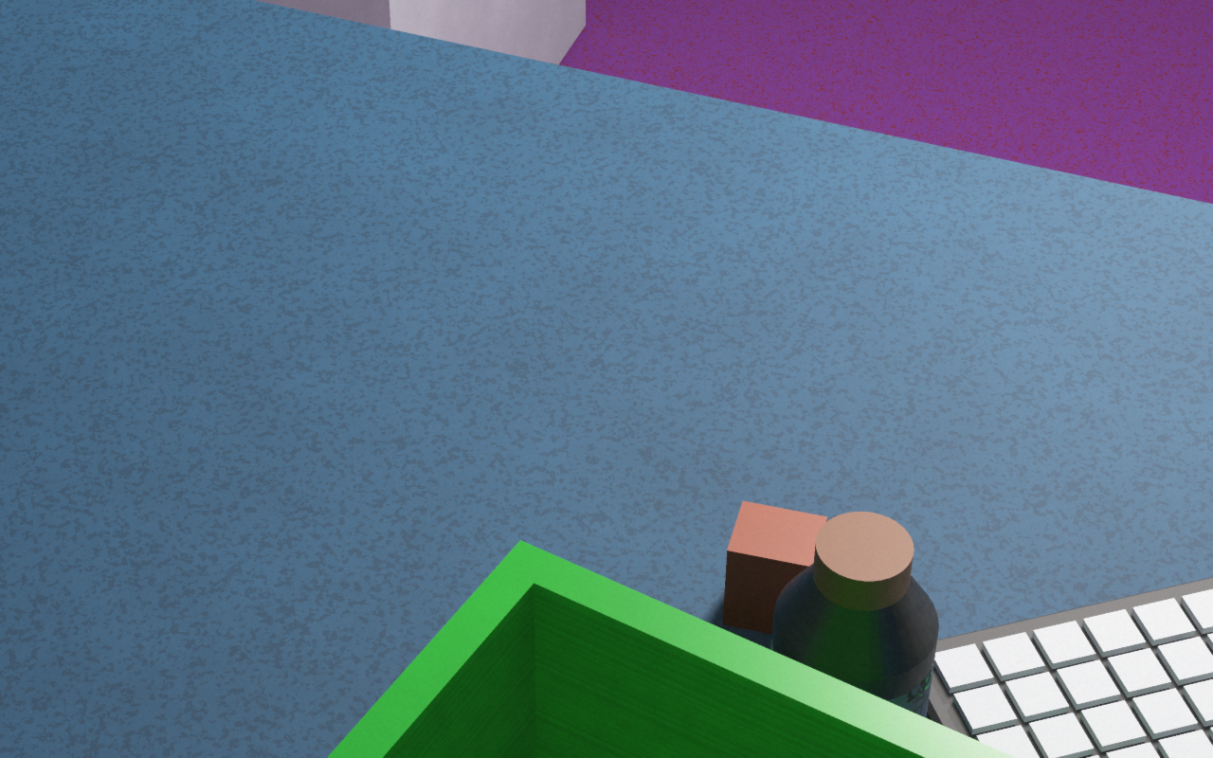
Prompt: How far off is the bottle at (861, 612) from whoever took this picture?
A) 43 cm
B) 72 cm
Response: B)

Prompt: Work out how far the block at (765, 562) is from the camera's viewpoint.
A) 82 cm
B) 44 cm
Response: A)

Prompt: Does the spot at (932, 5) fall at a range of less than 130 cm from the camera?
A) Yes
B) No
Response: B)

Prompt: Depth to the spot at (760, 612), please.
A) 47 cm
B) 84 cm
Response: B)

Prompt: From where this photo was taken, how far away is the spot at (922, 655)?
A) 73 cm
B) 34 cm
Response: A)

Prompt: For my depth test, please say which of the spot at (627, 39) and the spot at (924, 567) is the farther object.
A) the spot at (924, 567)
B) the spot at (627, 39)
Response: B)

